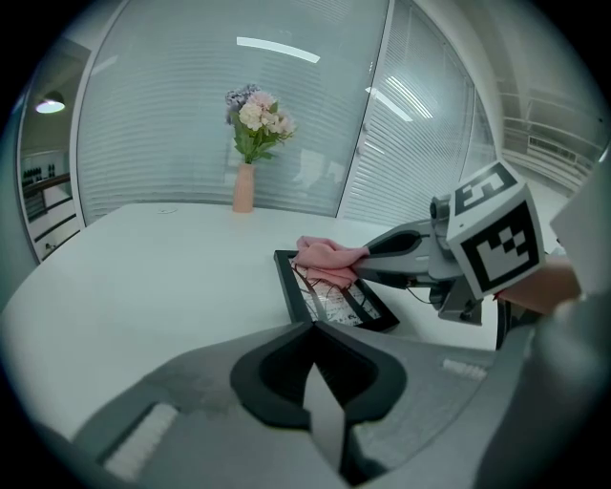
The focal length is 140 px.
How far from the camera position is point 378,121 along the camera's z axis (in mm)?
425

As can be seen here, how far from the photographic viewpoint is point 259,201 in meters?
0.457

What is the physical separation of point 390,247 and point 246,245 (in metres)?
0.217

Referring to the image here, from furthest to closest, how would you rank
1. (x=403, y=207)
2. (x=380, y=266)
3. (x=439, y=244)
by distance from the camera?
(x=403, y=207) > (x=380, y=266) > (x=439, y=244)

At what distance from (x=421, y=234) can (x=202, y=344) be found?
0.231 meters

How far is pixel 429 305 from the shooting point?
7.43 inches

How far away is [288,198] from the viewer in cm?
48.5

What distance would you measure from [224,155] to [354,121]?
1.495 feet

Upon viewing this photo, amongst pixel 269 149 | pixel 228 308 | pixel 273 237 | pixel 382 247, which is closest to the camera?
pixel 228 308

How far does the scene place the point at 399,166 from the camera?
559mm

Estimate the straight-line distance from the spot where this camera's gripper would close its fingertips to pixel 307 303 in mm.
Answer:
35

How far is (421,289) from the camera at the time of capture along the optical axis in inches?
8.90

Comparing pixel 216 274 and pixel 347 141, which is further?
pixel 347 141

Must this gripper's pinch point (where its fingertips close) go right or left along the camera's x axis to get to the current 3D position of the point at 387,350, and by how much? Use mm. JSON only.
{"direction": "right", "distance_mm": 32}

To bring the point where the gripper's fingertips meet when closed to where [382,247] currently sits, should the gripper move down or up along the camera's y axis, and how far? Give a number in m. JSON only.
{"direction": "up", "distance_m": 0.051}

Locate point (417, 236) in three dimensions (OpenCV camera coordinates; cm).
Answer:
(12.2, -1.1, 13.7)

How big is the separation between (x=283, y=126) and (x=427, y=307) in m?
0.434

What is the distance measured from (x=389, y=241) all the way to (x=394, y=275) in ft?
0.171

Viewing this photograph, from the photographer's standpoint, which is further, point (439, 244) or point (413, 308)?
point (413, 308)

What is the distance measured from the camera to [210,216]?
302mm

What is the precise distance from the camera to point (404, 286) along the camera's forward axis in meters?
0.130

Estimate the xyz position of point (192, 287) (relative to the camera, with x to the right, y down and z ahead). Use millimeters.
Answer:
(-124, 45, 128)

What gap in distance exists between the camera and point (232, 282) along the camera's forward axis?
0.504 feet

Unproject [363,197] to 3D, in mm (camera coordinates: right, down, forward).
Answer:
(240, -210, 579)

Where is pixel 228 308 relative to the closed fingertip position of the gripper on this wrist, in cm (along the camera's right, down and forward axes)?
(-8.4, 0.7, 1.3)

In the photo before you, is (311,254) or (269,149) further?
(269,149)

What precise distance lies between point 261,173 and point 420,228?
0.442 metres
